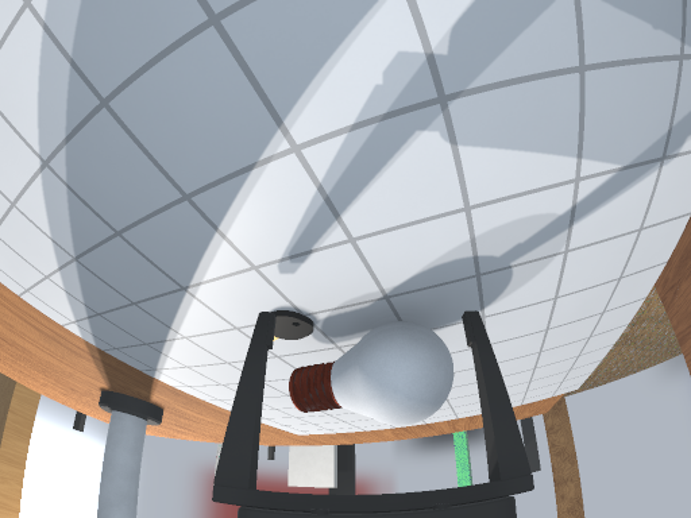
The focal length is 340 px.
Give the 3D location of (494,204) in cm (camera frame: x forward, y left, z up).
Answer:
(10.5, -4.9, 1.8)

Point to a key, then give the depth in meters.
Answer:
(292, 325), 0.162 meters

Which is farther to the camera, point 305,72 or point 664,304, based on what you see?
point 664,304

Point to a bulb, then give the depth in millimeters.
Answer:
(381, 377), 133 millimeters

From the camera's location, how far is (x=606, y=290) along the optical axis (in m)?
0.151

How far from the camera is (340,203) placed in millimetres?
105

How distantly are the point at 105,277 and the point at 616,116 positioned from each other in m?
0.213

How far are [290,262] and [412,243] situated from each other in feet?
0.150

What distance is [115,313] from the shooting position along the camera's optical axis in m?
0.165

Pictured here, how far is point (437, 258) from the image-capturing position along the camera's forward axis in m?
0.127

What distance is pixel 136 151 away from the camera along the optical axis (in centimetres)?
8.6

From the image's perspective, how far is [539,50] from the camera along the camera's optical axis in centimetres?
6.3

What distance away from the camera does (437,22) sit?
6.1 centimetres

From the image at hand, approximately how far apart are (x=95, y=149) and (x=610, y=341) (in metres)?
0.339

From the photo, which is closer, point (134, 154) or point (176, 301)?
point (134, 154)

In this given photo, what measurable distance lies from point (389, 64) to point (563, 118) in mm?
52

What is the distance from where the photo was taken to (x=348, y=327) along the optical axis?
6.70 inches

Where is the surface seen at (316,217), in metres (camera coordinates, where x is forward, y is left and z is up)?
(0.110, 0.009, 0.013)

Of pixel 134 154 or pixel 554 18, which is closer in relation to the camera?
pixel 554 18
